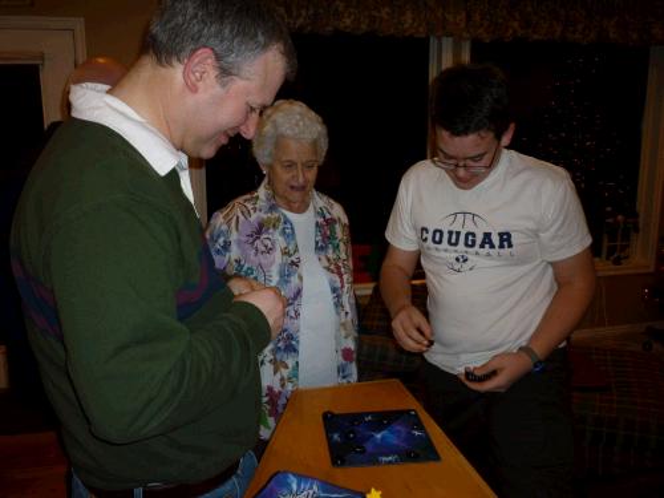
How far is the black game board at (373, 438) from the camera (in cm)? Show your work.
Edge pixels: (326, 440), (430, 437)
Physical size: about 23.3 cm
Size in the image = sqrt((430 - 326)^2 + (440 - 437)^2) = 104 px
Focal length: about 530 px
Distance from the camera = focal length * physical size / size in the image = 530 * 23.3 / 104 = 118.7 cm
